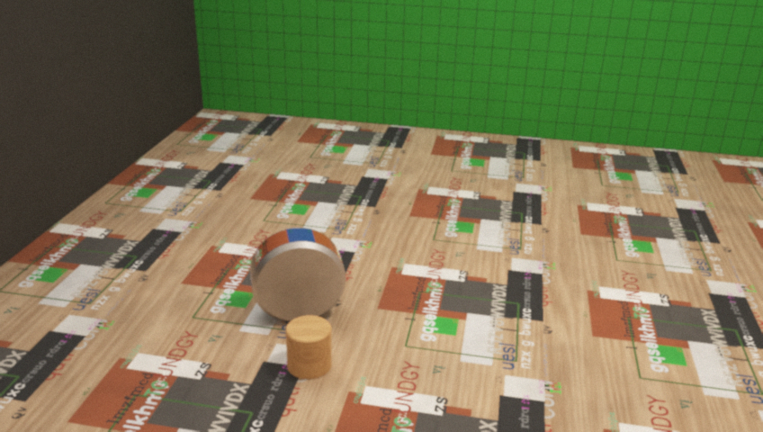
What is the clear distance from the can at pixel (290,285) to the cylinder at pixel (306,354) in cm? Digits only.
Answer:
4.2
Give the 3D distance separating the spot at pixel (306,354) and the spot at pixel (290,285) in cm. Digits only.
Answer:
8.1
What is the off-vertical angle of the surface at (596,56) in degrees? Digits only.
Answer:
0
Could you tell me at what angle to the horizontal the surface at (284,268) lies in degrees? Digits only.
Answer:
90
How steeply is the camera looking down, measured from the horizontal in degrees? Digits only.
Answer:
27
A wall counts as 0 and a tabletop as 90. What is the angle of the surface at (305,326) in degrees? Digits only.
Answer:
90
